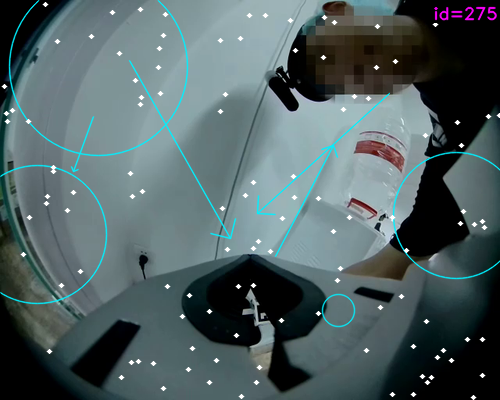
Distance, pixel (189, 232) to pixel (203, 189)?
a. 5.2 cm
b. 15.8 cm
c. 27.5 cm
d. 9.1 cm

b. 15.8 cm

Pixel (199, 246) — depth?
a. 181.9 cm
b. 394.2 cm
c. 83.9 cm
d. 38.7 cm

d. 38.7 cm

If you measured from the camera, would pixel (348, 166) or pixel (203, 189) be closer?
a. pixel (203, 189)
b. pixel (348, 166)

a. pixel (203, 189)

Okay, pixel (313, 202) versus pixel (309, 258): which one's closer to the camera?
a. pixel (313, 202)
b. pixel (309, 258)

b. pixel (309, 258)

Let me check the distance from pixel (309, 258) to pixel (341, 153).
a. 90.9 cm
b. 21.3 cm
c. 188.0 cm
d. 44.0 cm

d. 44.0 cm

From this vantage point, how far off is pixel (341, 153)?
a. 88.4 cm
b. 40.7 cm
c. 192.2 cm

b. 40.7 cm

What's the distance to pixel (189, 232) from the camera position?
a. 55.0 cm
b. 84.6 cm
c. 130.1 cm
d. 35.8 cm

d. 35.8 cm

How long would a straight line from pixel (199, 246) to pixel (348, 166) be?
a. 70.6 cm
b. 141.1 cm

a. 70.6 cm

